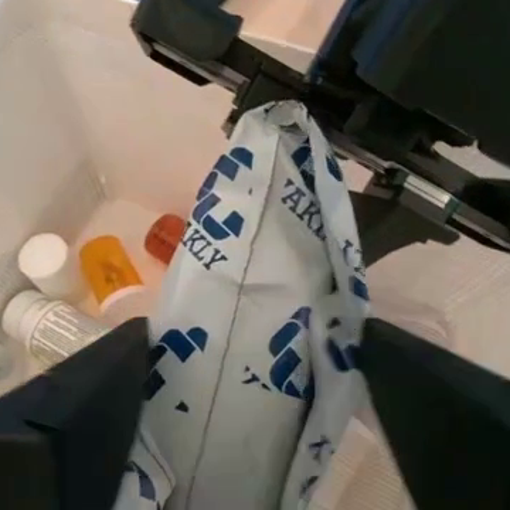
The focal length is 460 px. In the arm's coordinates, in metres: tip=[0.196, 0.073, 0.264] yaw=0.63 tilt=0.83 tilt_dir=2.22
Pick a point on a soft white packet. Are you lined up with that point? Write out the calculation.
Soft white packet: pixel (259, 326)
Spot straight below the gripper: (242, 339)
Offset right in the picture ≈ 0.003 m
Offset up in the picture ≈ 0.000 m
Picture right, in the arm's axes = (cos(yaw), sin(yaw)) = (cos(0.63), sin(0.63)) = (0.808, 0.589)
Picture up, in the arm's axes = (-sin(yaw), cos(yaw)) = (-0.589, 0.808)
Move = offset right × picture right + offset up × picture up = 0.003 × (0.808, 0.589) + 0.000 × (-0.589, 0.808) = (0.002, 0.002) m
Target = tip + move = (0.196, 0.073) + (0.002, 0.002) = (0.198, 0.075) m
Distance to move = √(0.002² + 0.002²) = 0.003 m
Lined up (within 0.02 m)? 0.003 < 0.02, so yes
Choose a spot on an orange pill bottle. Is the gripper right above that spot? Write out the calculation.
Orange pill bottle: pixel (109, 268)
Spot straight below the gripper: (242, 339)
Offset right in the picture ≈ -0.096 m
Offset up in the picture ≈ 0.145 m
Picture right, in the arm's axes = (cos(yaw), sin(yaw)) = (cos(0.63), sin(0.63)) = (0.808, 0.589)
Picture up, in the arm's axes = (-sin(yaw), cos(yaw)) = (-0.589, 0.808)
Move = offset right × picture right + offset up × picture up = -0.096 × (0.808, 0.589) + 0.145 × (-0.589, 0.808) = (-0.163, 0.061) m
Target = tip + move = (0.196, 0.073) + (-0.163, 0.061) = (0.033, 0.134) m
Distance to move = √((-0.163)² + 0.061²) = 0.174 m
Lined up (within 0.02 m)? 0.174 ≥ 0.02, so no
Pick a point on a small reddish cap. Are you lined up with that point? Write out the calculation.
Small reddish cap: pixel (163, 235)
Spot straight below the gripper: (242, 339)
Offset right in the picture ≈ -0.049 m
Offset up in the picture ≈ 0.173 m
Picture right, in the arm's axes = (cos(yaw), sin(yaw)) = (cos(0.63), sin(0.63)) = (0.808, 0.589)
Picture up, in the arm's axes = (-sin(yaw), cos(yaw)) = (-0.589, 0.808)
Move = offset right × picture right + offset up × picture up = -0.049 × (0.808, 0.589) + 0.173 × (-0.589, 0.808) = (-0.141, 0.111) m
Target = tip + move = (0.196, 0.073) + (-0.141, 0.111) = (0.055, 0.184) m
Distance to move = √((-0.141)² + 0.111²) = 0.179 m
Lined up (within 0.02 m)? 0.179 ≥ 0.02, so no
